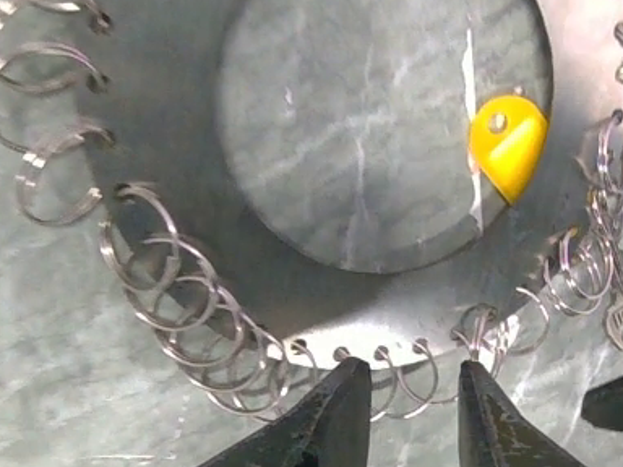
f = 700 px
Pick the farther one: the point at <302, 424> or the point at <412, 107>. point at <412, 107>
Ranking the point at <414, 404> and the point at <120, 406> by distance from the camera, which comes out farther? point at <414, 404>
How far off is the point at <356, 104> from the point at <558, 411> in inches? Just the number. 5.0
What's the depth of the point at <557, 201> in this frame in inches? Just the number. 7.6
